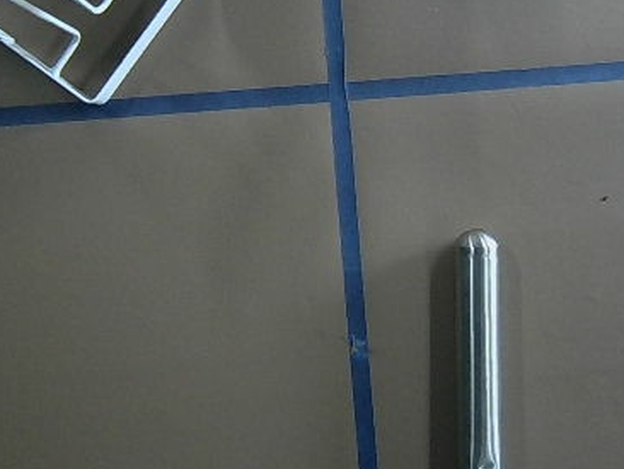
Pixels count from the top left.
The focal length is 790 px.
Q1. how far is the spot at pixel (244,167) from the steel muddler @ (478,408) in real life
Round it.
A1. 17 cm

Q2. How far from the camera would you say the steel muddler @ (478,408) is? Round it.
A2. 40 cm

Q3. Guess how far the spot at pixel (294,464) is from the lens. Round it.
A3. 43 cm

